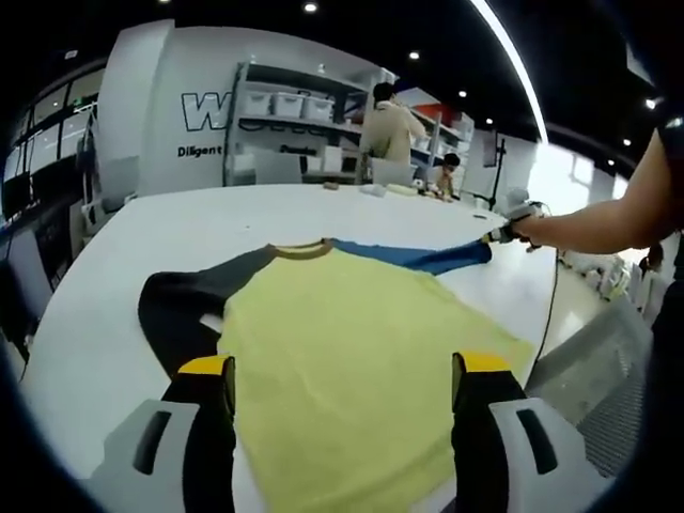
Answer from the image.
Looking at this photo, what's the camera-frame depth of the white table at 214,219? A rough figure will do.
approx. 53 cm

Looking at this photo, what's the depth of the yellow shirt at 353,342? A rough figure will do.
approx. 24 cm

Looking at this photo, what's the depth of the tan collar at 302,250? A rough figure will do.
approx. 42 cm

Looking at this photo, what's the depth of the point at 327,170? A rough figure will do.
approx. 244 cm

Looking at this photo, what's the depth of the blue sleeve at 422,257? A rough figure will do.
approx. 48 cm

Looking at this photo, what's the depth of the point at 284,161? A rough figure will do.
approx. 188 cm

